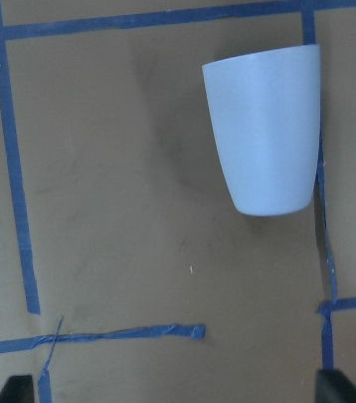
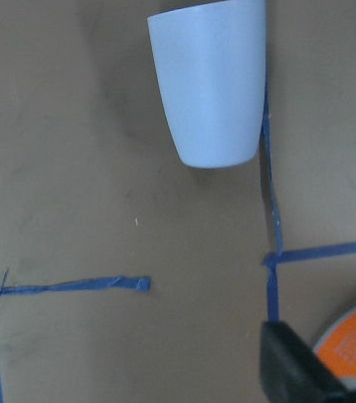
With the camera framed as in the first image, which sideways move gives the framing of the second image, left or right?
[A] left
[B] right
[B]
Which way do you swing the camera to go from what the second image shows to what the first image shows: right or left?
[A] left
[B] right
[A]
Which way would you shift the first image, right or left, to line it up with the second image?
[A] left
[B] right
[A]
